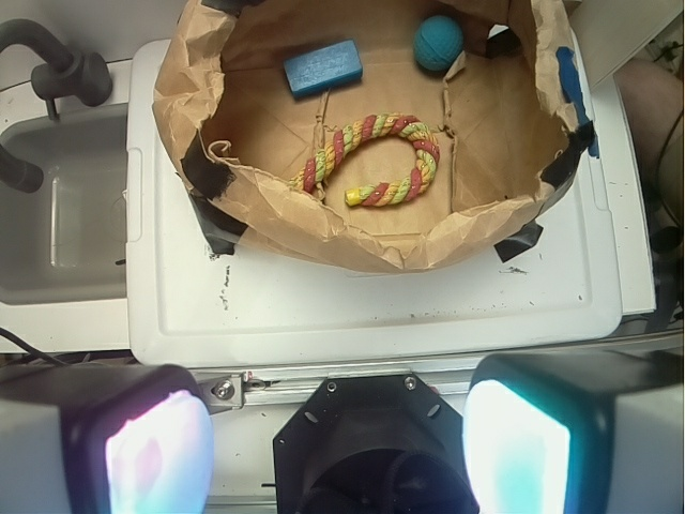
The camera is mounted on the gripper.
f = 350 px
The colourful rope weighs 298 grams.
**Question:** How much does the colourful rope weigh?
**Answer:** 298 grams

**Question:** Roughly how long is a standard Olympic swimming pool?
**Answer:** 50 metres

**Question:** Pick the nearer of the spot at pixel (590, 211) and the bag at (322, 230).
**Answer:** Looking at the spot at pixel (590, 211) and the bag at (322, 230), what sits nearer the lens is the bag at (322, 230).

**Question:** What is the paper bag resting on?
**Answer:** A white plastic lid

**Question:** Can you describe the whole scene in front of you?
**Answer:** An open brown paper bag with dark tape on its rim sits on a white plastic surface, holding a blue block, a textured blue-green ball and a multicoloured rope. A grey sink with a dark faucet is on the left. Parts of a gripper with brightly glowing pads show along the bottom edge.

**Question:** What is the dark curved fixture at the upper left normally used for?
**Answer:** Running water into the sink

